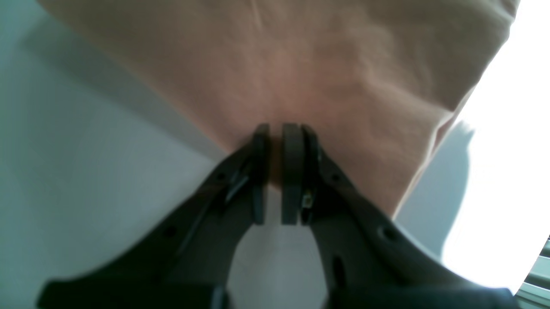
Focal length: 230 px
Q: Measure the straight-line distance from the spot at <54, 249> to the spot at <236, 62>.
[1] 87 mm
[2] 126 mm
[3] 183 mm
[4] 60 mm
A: 2
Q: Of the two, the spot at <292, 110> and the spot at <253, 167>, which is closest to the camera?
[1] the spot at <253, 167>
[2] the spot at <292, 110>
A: 1
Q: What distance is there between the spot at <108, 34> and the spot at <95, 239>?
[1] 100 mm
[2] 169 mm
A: 1
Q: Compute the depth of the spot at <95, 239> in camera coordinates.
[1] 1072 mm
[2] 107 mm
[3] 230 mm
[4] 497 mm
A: 2
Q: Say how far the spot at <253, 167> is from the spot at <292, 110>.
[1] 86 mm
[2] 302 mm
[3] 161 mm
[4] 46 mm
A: 4
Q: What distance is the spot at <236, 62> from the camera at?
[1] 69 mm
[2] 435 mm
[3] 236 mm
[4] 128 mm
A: 4
